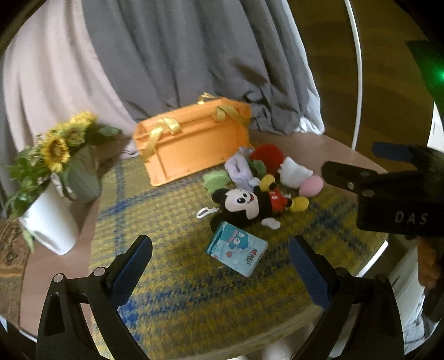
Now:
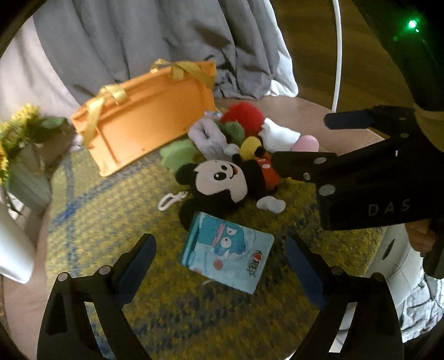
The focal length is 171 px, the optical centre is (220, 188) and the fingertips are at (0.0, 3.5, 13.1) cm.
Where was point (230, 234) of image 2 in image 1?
[240, 237]
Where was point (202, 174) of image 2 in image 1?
[230, 197]
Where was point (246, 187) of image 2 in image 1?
[258, 210]
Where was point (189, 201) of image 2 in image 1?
[218, 214]
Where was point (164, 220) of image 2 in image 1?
[199, 224]
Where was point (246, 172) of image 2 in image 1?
[260, 200]
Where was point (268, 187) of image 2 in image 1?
[273, 212]
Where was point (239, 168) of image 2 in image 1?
[255, 196]
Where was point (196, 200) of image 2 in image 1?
[223, 214]
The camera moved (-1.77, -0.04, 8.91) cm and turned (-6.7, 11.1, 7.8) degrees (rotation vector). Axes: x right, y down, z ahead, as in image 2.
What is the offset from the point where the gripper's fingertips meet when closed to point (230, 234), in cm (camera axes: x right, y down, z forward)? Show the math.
Same point in image 1: (240, 237)
Lens distortion: small
Without the rotation = (240, 237) rotated by (6.7, -11.1, -7.8) degrees = (212, 215)
Shift in y = 215 − 234 = -19 px
Pixels from centre = 215 − 188 = 27 px
Depth = (focal length × move down − pixels from centre × move ahead) ÷ shift = (171 × (-0.04) − 27 × 8.91) ÷ (-19) = (-6.84 − 240.57) ÷ (-19) = -247.41 ÷ (-19) = 13.0 cm
Right of the camera ≈ 0.8 cm
Down from the camera ≈ 3.7 cm
Offset = (right, down, depth) − fingertips = (0.8, 3.7, 13.0) − (0.0, 3.5, 13.1) = (0.8, 0.2, -0.1) cm
Is that point where the fingertips would close? yes
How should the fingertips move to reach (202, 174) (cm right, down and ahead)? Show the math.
Same point in image 1: (230, 197)
Lens distortion: small
Without the rotation = (230, 197) rotated by (6.7, -11.1, -7.8) degrees = (197, 178)
Shift in x = 197 − 202 = -5 px, too small to triangulate
Depth ≈ 17.4 cm
Right of the camera = (x − centre x) × depth ÷ focal length = (202 − 220) × 17.4 ÷ 171 = -1.8 cm
Down from the camera = (y − centre y) × depth ÷ focal length = (174 − 188) × 17.4 ÷ 171 = -1.4 cm
Offset = (right, down, depth) − fingertips = (-1.8, -1.4, 17.4) − (0.0, 3.5, 13.1) = (-1.8, -4.9, 4.3) cm
Is that point where the fingertips would close? no
